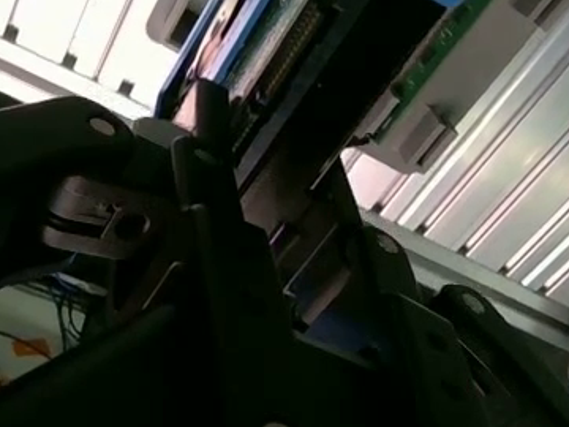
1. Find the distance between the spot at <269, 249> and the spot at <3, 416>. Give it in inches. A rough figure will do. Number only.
2
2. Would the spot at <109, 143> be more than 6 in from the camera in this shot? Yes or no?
no
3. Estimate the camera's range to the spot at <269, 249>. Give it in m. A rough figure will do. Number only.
0.10
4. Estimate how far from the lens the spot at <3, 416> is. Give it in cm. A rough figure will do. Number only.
6
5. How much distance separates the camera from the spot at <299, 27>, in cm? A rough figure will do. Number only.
13
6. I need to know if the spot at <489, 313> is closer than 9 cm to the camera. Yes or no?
no
